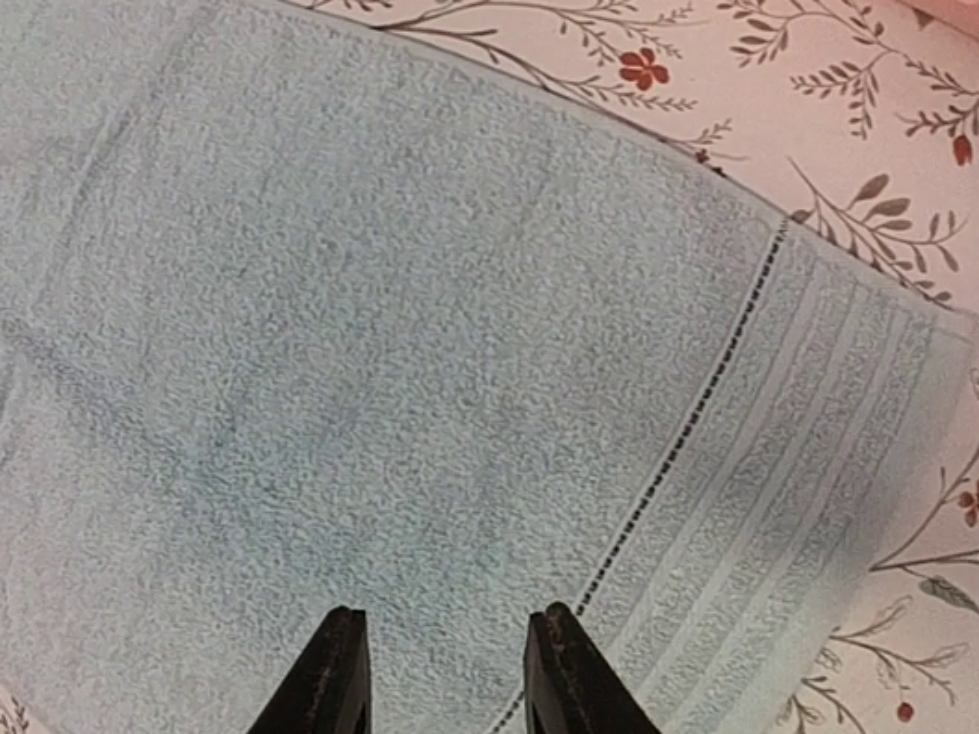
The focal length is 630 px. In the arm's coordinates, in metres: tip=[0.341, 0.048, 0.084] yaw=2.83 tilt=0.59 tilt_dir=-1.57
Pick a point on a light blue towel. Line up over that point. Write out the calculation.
Light blue towel: pixel (260, 314)
Going straight down, the gripper lands at: (499, 529)
Offset right in the picture ≈ -0.073 m
Offset up in the picture ≈ 0.063 m
Picture right, in the arm's axes = (cos(yaw), sin(yaw)) = (cos(2.83), sin(2.83)) = (-0.952, 0.307)
Picture up, in the arm's axes = (-sin(yaw), cos(yaw)) = (-0.307, -0.952)
Move = offset right × picture right + offset up × picture up = -0.073 × (-0.952, 0.307) + 0.063 × (-0.307, -0.952) = (0.050, -0.082) m
Target = tip + move = (0.341, 0.048) + (0.050, -0.082) = (0.391, -0.034) m
Length of the move = √(0.050² + (-0.082)²) = 0.096 m
Lined up already (within 0.02 m)? 0.096 ≥ 0.02, so no
